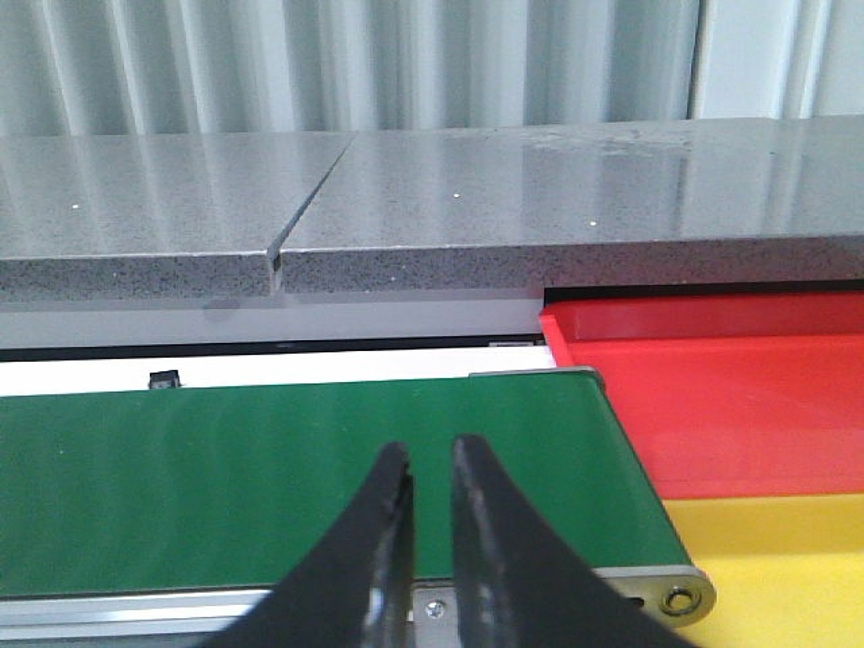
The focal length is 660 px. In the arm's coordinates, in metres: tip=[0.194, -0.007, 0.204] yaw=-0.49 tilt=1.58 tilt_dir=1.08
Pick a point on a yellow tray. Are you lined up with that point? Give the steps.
Yellow tray: pixel (780, 559)
Going straight down, the gripper lands at: (440, 489)
Gap right in the picture ~ 0.153 m
Gap up in the picture ~ 0.169 m, after correcting for the viewing angle (in raw pixels, the point is below the landing spot)
Picture right, in the arm's axes = (cos(yaw), sin(yaw)) = (cos(-0.49), sin(-0.49)) = (0.882, -0.471)
Picture up, in the arm's axes = (-sin(yaw), cos(yaw)) = (0.471, 0.882)
Move = gap right * picture right + gap up * picture up = 0.153 * (0.882, -0.471) + 0.169 * (0.471, 0.882) = (0.215, 0.077) m
Target = tip + move = (0.194, -0.007) + (0.215, 0.077) = (0.409, 0.070) m
Distance to move = sqrt(0.215**2 + 0.077**2) = 0.228 m
Lined up (within 0.02 m)? 0.228 >= 0.02, so no
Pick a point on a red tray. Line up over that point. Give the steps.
Red tray: pixel (736, 390)
Going straight down, the gripper lands at: (440, 489)
Gap right in the picture ~ 0.199 m
Gap up in the picture ~ 0.326 m
Picture right, in the arm's axes = (cos(yaw), sin(yaw)) = (cos(-0.49), sin(-0.49)) = (0.882, -0.471)
Picture up, in the arm's axes = (-sin(yaw), cos(yaw)) = (0.471, 0.882)
Move = gap right * picture right + gap up * picture up = 0.199 * (0.882, -0.471) + 0.326 * (0.471, 0.882) = (0.329, 0.194) m
Target = tip + move = (0.194, -0.007) + (0.329, 0.194) = (0.523, 0.187) m
Distance to move = sqrt(0.329**2 + 0.194**2) = 0.382 m
Lined up before moving (within 0.02 m)? 0.382 >= 0.02, so no
